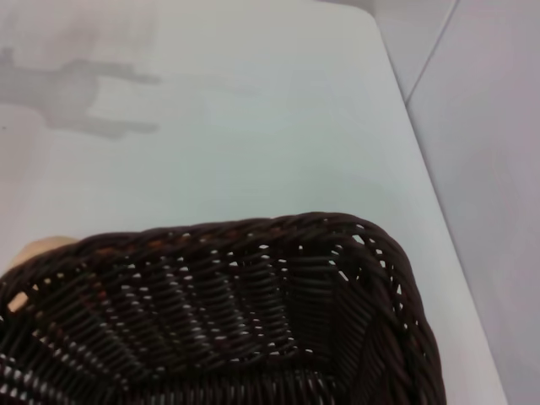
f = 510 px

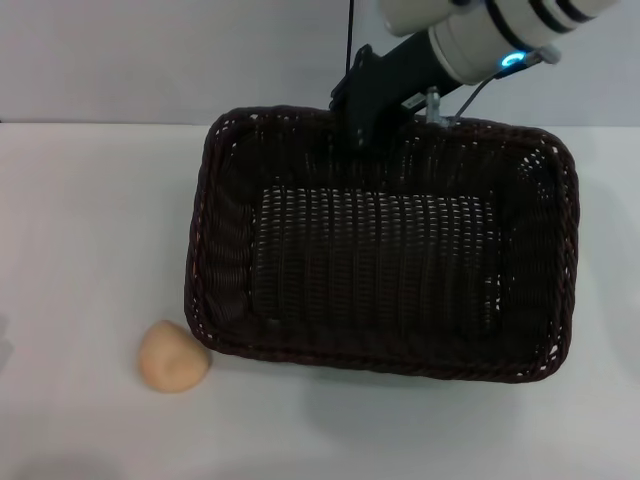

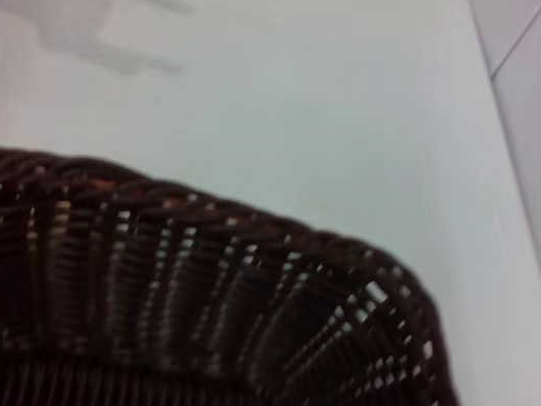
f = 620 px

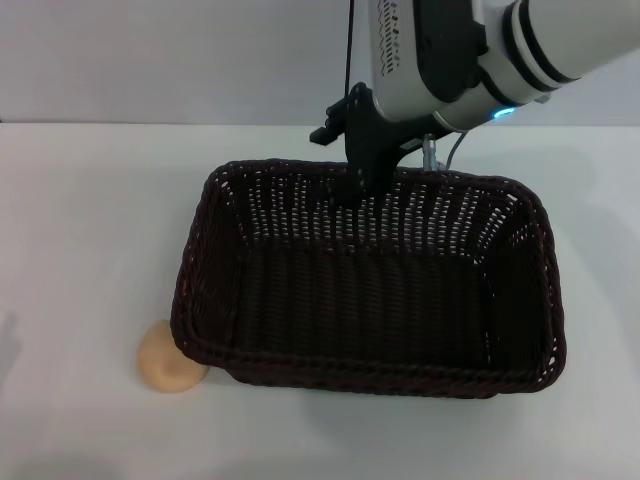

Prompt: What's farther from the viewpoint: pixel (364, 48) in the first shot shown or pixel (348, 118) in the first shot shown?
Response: pixel (364, 48) in the first shot shown

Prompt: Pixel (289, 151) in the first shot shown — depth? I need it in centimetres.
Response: 45.1 cm

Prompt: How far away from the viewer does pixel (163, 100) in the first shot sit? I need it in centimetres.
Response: 45.8 cm

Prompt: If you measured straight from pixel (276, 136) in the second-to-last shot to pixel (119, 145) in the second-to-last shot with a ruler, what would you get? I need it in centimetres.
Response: 10.0 cm

